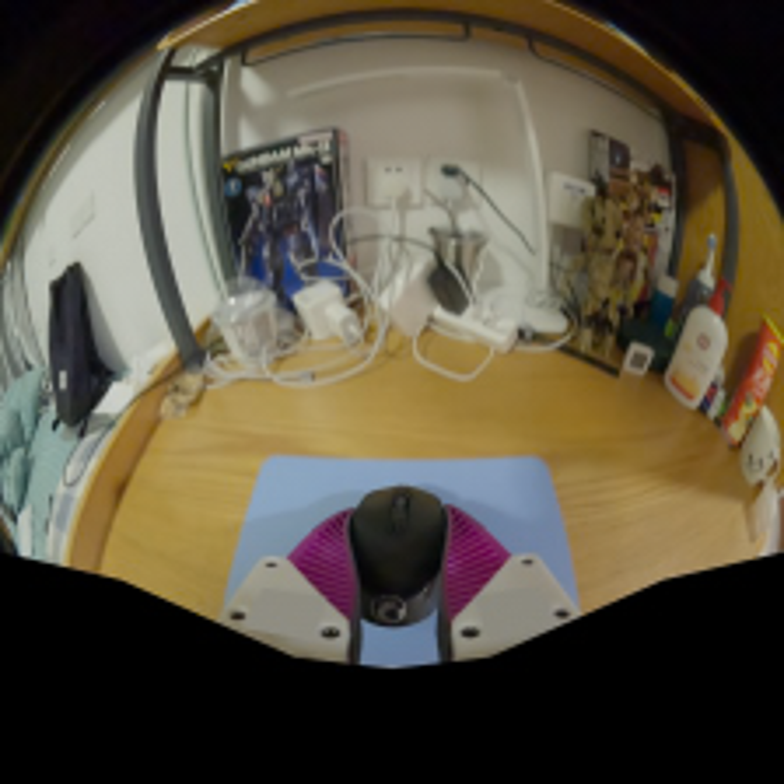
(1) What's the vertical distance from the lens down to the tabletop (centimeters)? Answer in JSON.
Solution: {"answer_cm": 22.8}
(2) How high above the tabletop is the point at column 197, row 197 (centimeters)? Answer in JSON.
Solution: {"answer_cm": 25.4}
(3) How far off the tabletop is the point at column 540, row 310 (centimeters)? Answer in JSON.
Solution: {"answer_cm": 2.0}
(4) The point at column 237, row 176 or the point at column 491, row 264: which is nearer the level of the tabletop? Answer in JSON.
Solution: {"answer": "point at column 491, row 264"}
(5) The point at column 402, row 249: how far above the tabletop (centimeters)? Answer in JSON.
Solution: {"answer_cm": 8.6}
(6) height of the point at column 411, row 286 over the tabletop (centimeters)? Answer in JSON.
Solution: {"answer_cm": 7.8}
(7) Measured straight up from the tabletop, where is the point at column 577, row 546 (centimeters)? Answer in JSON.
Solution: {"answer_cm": 0.0}
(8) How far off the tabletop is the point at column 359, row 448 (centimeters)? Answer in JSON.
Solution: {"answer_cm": 0.0}
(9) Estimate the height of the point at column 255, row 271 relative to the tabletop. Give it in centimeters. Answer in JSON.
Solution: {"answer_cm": 9.6}
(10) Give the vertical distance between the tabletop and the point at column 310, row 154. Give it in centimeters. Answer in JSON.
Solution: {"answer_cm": 26.6}
